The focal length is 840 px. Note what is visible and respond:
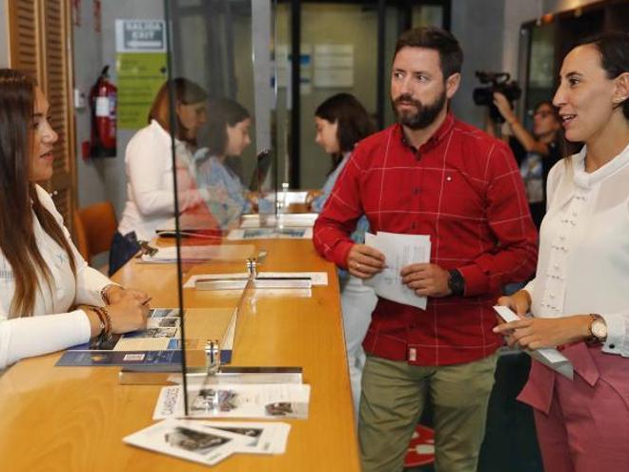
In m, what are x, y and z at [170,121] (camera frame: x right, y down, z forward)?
(-0.23, -0.18, 1.31)

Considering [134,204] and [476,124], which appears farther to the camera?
[476,124]

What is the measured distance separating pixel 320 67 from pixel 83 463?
6464 millimetres

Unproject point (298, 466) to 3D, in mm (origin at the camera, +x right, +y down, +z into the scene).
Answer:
(-25, 372, 1355)

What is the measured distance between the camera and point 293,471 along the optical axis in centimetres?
134

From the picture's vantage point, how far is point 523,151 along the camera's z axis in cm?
588

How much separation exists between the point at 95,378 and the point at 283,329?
53cm

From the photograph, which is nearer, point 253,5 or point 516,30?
point 253,5

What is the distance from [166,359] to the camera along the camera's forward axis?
1828 mm

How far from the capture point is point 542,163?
215 inches

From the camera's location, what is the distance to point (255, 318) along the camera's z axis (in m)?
2.23

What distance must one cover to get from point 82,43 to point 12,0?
74.6 inches

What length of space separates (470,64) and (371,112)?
950 mm

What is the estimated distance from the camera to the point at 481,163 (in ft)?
7.80

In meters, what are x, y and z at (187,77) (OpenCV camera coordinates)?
(-0.26, -0.32, 1.72)

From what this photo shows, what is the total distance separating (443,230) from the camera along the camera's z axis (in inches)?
94.6

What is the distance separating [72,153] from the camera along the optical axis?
4966mm

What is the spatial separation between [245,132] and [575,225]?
3.41 ft

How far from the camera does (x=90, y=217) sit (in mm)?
3677

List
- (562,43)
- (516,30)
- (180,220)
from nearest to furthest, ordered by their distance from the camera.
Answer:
(180,220)
(562,43)
(516,30)

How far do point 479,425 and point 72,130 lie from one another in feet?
11.0

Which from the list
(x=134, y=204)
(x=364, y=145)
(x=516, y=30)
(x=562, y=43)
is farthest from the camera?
(x=516, y=30)
